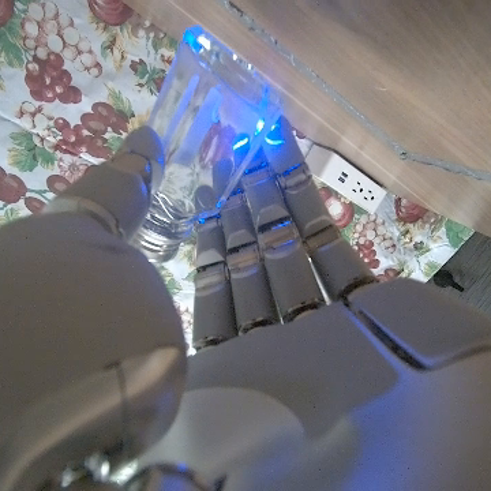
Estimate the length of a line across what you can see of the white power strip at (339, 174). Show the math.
Physical size ≈ 15.0 cm
Endpoints: (309, 154), (381, 202)
Size in the image = √((381 − 309)² + (202 − 154)²) = 87 px
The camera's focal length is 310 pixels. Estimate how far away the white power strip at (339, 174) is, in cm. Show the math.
Depth = focal length × physical size / size in the image = 310 × 15.0 / 87 = 53.4 cm
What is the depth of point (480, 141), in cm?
16.6
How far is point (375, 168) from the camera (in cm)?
42.0
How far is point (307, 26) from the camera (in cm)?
16.1
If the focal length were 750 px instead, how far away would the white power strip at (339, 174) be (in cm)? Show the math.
Depth = focal length × physical size / size in the image = 750 × 15.0 / 87 = 129.3 cm
